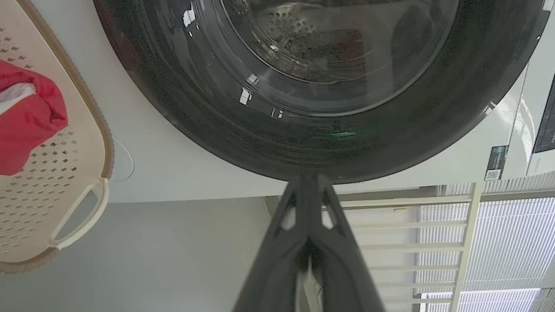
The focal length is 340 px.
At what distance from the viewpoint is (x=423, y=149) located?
0.422 m

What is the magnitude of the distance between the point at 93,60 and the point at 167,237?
535mm

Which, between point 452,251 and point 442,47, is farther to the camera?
point 452,251

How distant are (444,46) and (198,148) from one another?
374mm

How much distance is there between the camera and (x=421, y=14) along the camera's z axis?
0.386 meters

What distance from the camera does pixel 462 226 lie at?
1854 mm

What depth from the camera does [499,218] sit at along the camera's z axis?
6.039 feet

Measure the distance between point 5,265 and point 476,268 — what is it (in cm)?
250.3

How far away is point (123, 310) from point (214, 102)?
514 millimetres

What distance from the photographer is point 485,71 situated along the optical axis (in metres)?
0.358

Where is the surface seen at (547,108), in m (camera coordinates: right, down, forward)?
(0.376, -0.066, 0.419)

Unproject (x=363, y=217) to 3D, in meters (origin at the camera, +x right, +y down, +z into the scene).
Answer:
(0.541, 0.389, 2.035)

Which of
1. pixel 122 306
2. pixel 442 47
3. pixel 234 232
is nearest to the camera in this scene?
pixel 442 47

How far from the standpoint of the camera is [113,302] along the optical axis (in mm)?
689

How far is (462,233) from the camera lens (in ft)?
6.190

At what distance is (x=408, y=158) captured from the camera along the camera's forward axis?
1.418 feet

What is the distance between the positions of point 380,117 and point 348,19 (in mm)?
134

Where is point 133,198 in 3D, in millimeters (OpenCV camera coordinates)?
(-251, 77, 629)

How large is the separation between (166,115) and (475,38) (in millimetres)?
394

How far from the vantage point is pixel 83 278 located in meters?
0.626

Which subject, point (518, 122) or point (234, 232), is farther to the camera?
point (234, 232)

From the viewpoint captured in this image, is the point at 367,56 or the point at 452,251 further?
the point at 452,251

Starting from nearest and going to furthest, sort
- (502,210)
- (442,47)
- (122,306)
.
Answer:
1. (442,47)
2. (122,306)
3. (502,210)
